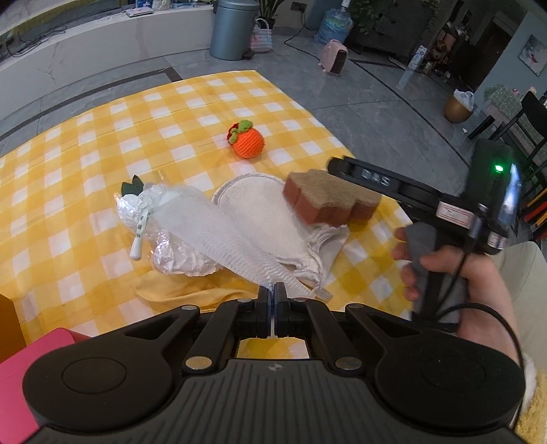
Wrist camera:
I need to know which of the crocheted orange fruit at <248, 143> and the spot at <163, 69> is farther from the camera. spot at <163, 69>
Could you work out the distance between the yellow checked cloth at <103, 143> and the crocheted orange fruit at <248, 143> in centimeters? 20.7
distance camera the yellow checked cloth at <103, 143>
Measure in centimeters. 28.2
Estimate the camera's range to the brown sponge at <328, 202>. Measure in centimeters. 25.8
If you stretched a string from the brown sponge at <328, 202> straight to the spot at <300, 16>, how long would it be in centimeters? 236.0
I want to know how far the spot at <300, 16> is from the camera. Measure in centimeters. 169.1
